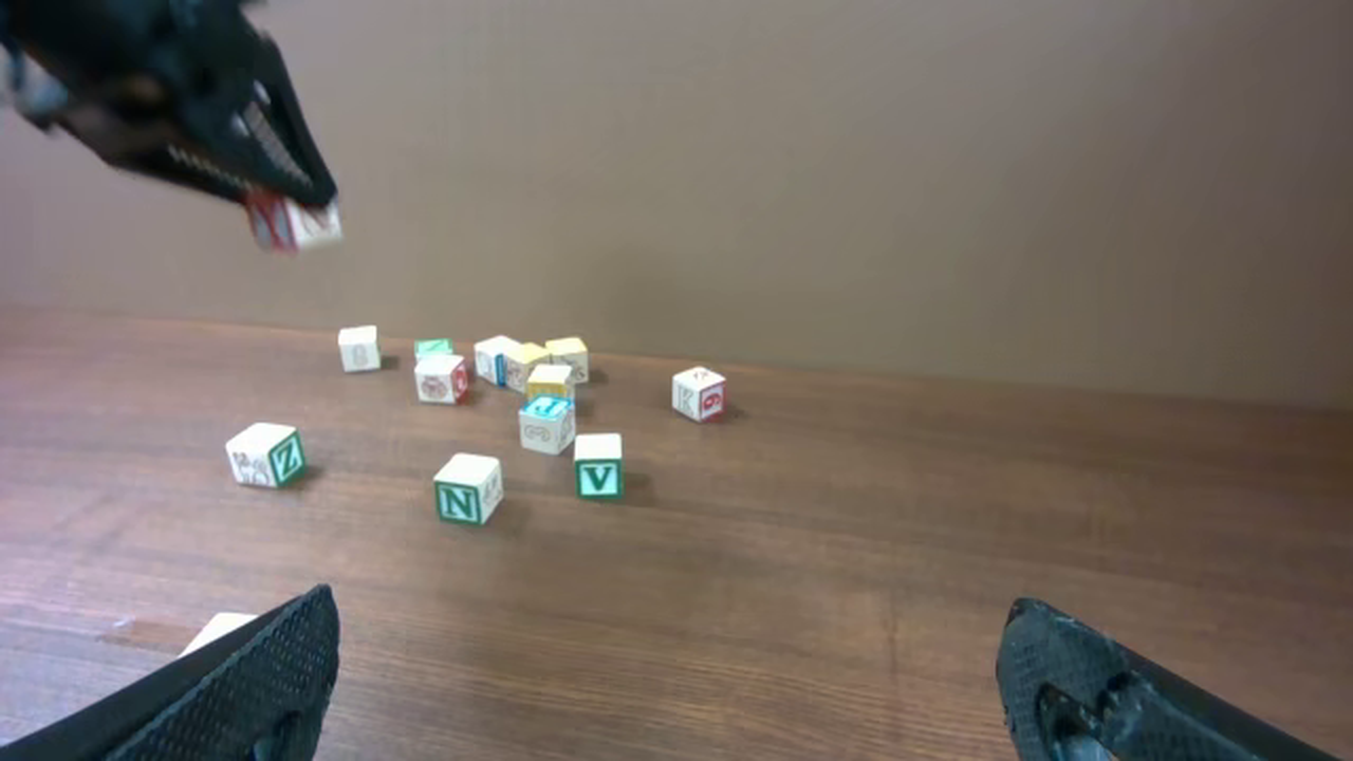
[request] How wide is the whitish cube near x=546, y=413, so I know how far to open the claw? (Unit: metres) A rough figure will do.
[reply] For the whitish cube near x=546, y=413, the width is 0.04 metres.
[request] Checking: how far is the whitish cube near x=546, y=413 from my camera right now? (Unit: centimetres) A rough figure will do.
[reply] From where the picture was taken, the whitish cube near x=546, y=413 is about 48 centimetres away.
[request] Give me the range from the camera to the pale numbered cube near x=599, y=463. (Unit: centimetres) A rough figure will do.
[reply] In this image, the depth of the pale numbered cube near x=599, y=463 is roughly 43 centimetres.
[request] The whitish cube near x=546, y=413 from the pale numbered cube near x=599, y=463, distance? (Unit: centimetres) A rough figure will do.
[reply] Measured in 3D, the distance from the whitish cube near x=546, y=413 to the pale numbered cube near x=599, y=463 is 7 centimetres.
